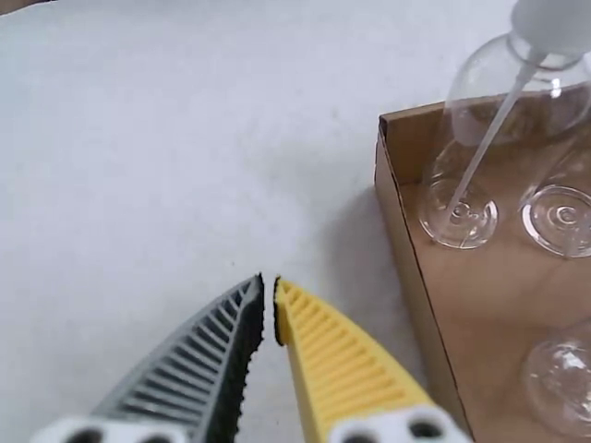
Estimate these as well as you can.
Does the spot at column 72, row 20 or the spot at column 15, row 379 sit farther from the camera?
Answer:
The spot at column 72, row 20.
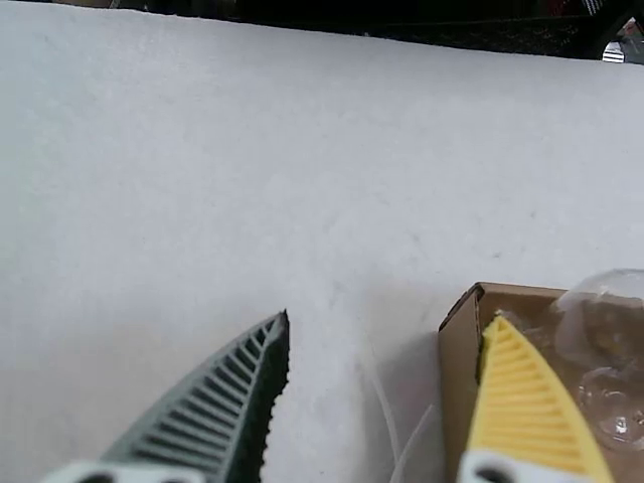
Does the spot at column 178, row 26 or the spot at column 199, row 308 sit farther from the camera?
Answer:
The spot at column 178, row 26.
